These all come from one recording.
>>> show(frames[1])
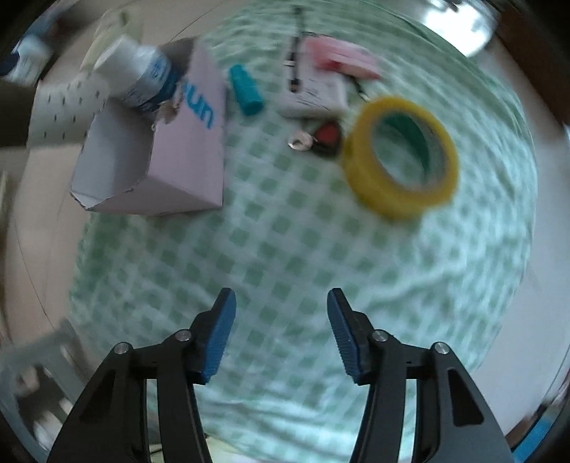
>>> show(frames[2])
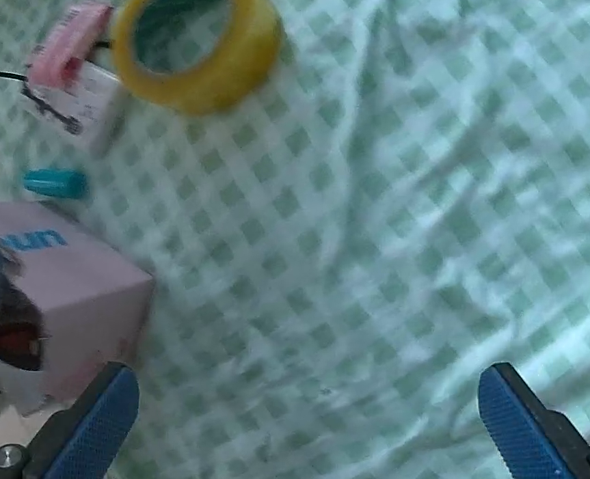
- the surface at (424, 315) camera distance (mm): 319
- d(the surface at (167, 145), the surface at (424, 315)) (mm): 234
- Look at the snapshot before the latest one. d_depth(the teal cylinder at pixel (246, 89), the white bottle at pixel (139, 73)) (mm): 85
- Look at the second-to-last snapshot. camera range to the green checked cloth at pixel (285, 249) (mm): 270
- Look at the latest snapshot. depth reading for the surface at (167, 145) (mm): 349
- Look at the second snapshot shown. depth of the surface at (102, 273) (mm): 327
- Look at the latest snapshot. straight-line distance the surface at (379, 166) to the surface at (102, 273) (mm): 217
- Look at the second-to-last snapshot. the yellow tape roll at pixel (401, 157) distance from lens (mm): 239
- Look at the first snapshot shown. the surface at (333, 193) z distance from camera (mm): 256
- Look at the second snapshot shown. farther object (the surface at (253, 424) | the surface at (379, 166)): surface at (253, 424)
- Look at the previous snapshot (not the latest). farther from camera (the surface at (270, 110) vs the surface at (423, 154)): surface at (270, 110)
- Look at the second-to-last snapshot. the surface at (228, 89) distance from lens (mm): 260
